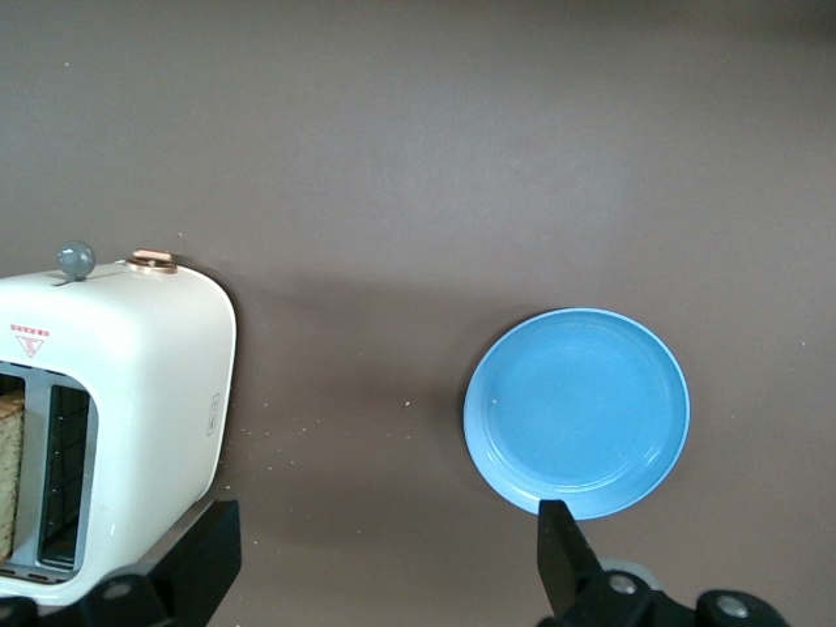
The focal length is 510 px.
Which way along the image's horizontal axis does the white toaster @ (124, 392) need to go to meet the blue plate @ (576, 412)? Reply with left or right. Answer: right
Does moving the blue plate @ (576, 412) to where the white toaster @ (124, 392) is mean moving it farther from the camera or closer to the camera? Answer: closer
